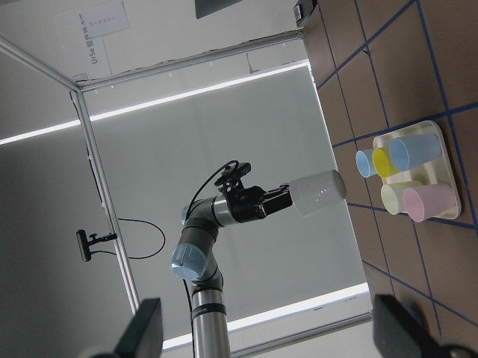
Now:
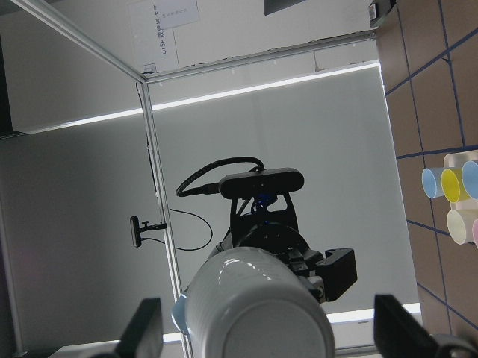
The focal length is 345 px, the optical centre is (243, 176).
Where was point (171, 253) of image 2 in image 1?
[124, 264]
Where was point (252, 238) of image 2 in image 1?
moved
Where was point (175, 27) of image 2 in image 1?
[104, 35]
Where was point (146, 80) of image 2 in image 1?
[80, 89]
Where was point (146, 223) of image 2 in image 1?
[94, 236]
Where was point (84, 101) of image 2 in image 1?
[10, 117]
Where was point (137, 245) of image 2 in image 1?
[87, 259]
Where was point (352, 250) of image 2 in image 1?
moved
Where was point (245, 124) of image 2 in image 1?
[186, 128]
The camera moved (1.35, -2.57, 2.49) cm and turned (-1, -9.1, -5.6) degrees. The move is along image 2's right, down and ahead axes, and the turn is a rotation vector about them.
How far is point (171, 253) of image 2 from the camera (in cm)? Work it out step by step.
In image 1: (124, 264)
Lens distortion: small
Corrected for the turn = (124, 264) rotated by (1, 9.1, 5.6) degrees = (176, 245)
Shift in y = 245 - 253 = -8 px, too small to triangulate
Depth by eye ≈ 131.2 cm
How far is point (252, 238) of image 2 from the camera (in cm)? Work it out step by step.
In image 1: it moved, so can't triangulate
Depth by eye ≈ 32.2 cm
